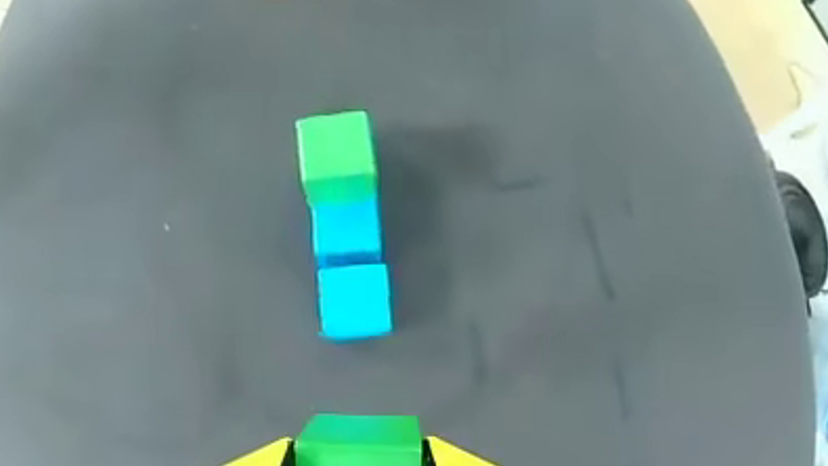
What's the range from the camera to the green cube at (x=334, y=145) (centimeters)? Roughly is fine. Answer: 18
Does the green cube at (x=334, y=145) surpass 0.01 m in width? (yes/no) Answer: yes
